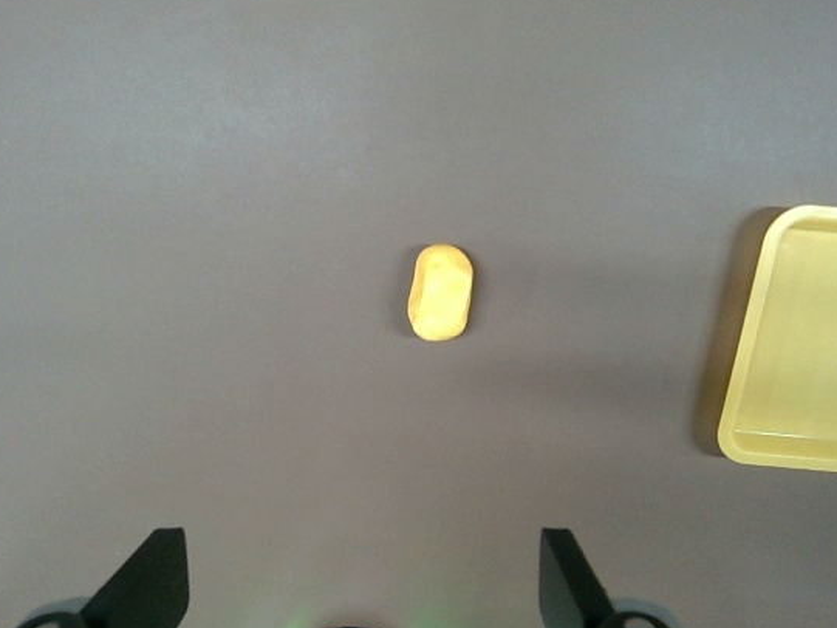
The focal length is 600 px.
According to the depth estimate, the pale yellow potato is 0.55 m from the camera.
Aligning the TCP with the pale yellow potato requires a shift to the right.
